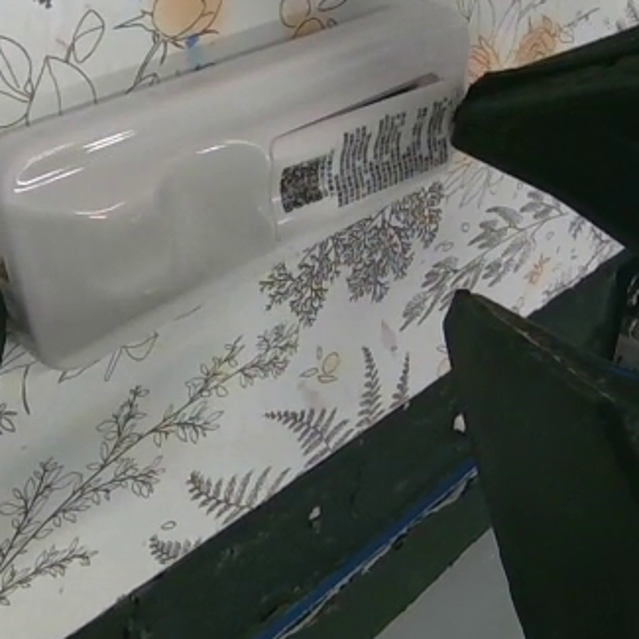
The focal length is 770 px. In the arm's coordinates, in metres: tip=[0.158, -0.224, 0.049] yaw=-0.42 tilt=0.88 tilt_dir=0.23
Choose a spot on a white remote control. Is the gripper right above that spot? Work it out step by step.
White remote control: at (209, 160)
Spot straight below the gripper: (186, 288)
Offset right in the image ≈ 0.005 m
Offset up in the image ≈ 0.026 m
Image right, in the arm's axes = (cos(yaw), sin(yaw)) = (cos(-0.42), sin(-0.42)) = (0.913, -0.408)
Image up, in the arm's axes = (-sin(yaw), cos(yaw)) = (0.408, 0.913)
Move = offset right * image right + offset up * image up = 0.005 * (0.913, -0.408) + 0.026 * (0.408, 0.913) = (0.015, 0.022) m
Goal = tip + move = (0.158, -0.224) + (0.015, 0.022) = (0.173, -0.202) m
Length of the move = sqrt(0.015^2 + 0.022^2) = 0.027 m
Lined up (within 0.02 m)? 0.027 >= 0.02, so no
